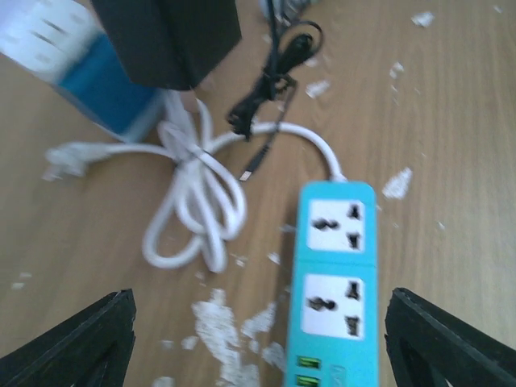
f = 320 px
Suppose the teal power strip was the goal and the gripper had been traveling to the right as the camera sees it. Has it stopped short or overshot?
stopped short
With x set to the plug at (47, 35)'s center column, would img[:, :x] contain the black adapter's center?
no
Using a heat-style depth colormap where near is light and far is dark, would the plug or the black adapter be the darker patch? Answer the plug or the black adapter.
the plug
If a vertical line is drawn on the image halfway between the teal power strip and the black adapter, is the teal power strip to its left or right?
right
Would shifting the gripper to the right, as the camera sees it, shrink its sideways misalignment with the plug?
no
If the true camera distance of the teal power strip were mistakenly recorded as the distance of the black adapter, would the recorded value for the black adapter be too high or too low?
too high
